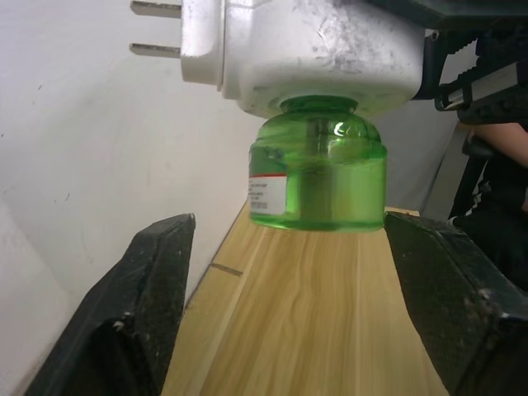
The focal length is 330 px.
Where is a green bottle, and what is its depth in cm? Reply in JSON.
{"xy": [318, 157], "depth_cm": 9.0}
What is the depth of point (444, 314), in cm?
6.9
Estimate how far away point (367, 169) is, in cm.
9.4
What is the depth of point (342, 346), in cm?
34.3
